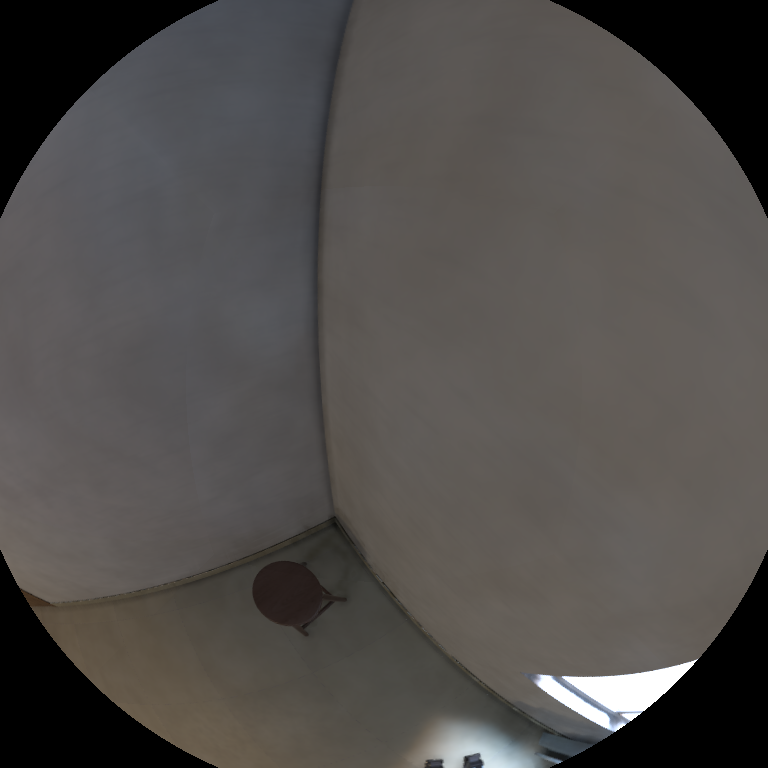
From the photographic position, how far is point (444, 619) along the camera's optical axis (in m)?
0.589

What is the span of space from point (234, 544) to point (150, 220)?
1305 millimetres

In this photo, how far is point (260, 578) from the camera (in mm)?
714

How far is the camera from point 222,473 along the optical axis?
658mm

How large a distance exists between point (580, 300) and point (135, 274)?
640 mm

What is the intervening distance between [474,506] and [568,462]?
179 millimetres

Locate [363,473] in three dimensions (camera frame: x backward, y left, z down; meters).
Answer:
(-0.670, 0.057, 0.249)

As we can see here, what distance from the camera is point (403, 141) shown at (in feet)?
0.710

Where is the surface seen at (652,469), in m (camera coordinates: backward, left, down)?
(-0.119, -0.233, 0.074)

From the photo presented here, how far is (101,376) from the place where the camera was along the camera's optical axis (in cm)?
29.2

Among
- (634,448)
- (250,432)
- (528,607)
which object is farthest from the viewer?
(250,432)

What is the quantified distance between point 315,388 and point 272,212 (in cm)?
48.8

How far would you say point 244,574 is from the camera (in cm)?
99.6

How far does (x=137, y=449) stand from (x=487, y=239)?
33.14 inches

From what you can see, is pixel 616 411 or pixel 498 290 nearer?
pixel 616 411

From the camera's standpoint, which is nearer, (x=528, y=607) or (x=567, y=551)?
(x=567, y=551)

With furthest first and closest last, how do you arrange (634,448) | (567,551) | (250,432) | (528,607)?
(250,432) > (528,607) > (567,551) > (634,448)

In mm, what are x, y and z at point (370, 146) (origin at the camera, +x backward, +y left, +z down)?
(-260, 20, -358)

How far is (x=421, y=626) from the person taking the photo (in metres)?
0.852

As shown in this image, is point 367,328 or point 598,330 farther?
point 367,328

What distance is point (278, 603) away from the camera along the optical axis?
0.649 metres

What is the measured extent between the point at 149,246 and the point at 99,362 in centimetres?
26.5

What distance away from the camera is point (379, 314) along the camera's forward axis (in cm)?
38.4
